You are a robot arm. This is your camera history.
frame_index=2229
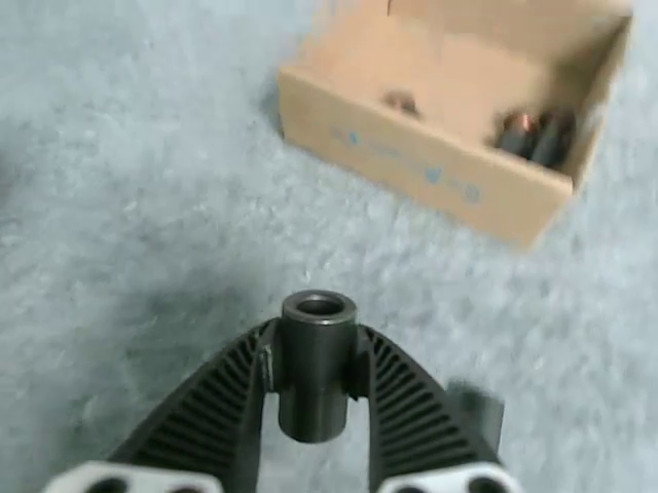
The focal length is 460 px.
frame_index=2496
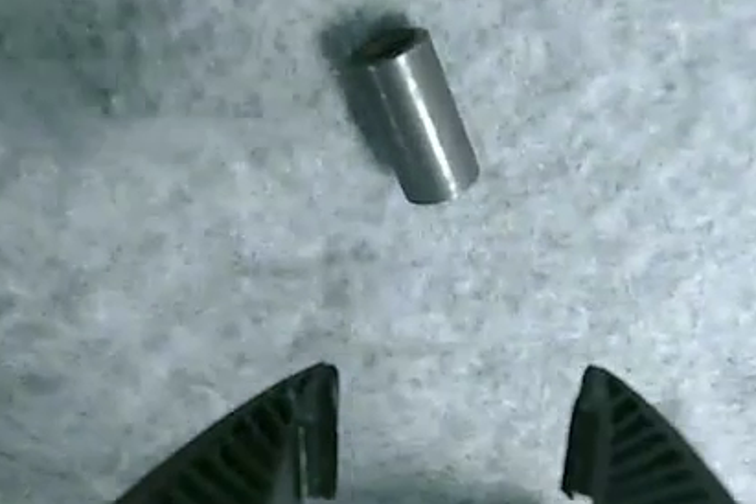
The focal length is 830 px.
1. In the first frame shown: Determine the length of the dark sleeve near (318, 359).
About 38 mm, I think.
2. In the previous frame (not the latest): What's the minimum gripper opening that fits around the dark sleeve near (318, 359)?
Somewhere near 21 mm.
